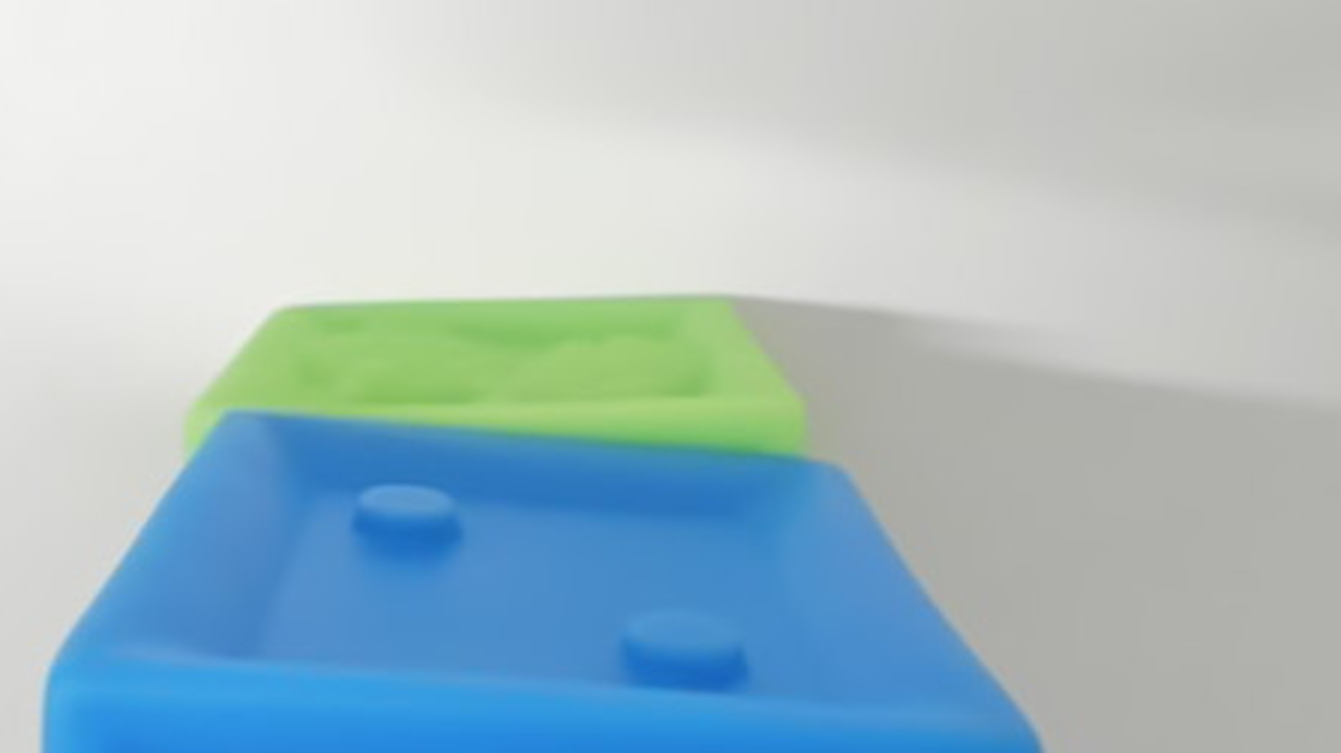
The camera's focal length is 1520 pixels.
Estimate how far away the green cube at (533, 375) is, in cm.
14.2
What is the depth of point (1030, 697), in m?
0.19
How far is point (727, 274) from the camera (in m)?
0.17
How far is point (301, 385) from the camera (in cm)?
14.2
